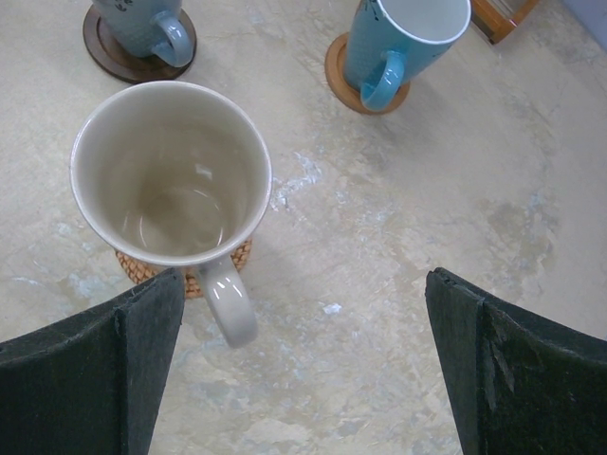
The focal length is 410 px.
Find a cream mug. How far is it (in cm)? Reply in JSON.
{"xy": [172, 160], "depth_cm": 26.1}
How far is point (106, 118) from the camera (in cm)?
19.2
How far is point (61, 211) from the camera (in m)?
0.307
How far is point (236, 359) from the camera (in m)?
0.322
